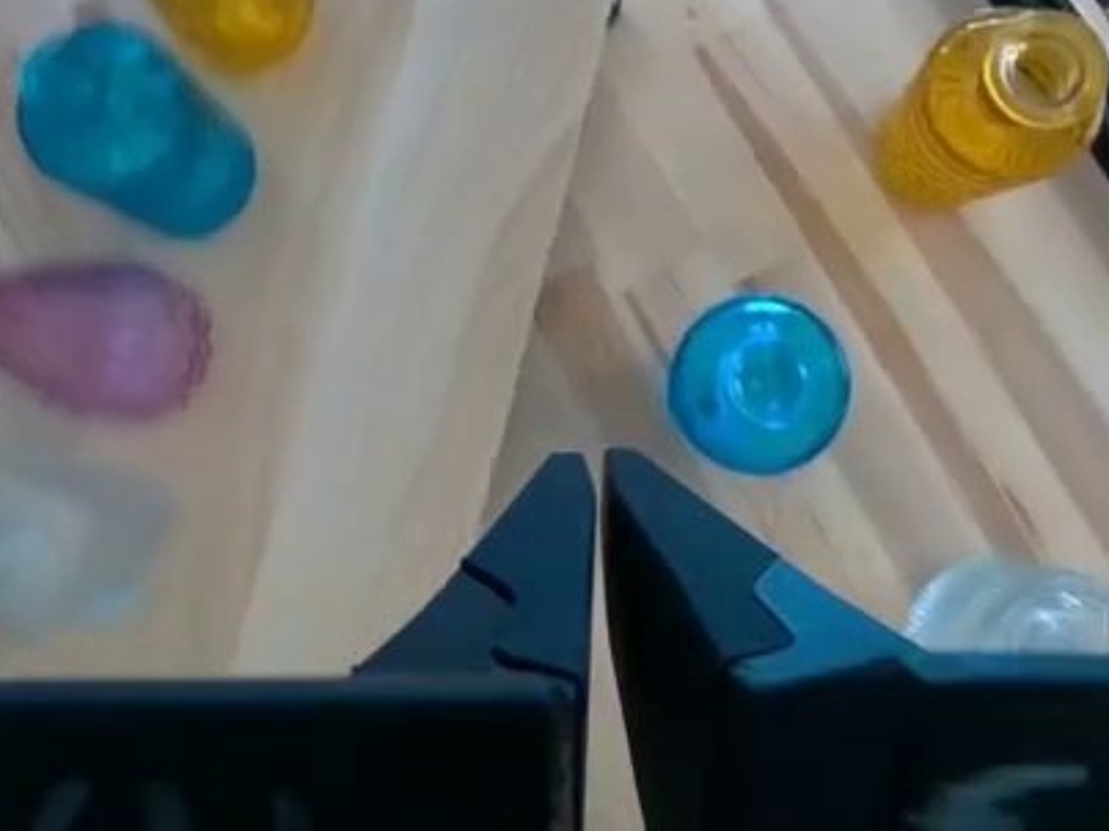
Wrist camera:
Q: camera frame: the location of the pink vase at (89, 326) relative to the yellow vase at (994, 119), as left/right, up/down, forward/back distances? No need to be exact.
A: left 34 cm; down 8 cm; back 2 cm
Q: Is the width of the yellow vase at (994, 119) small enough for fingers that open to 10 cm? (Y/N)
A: Y
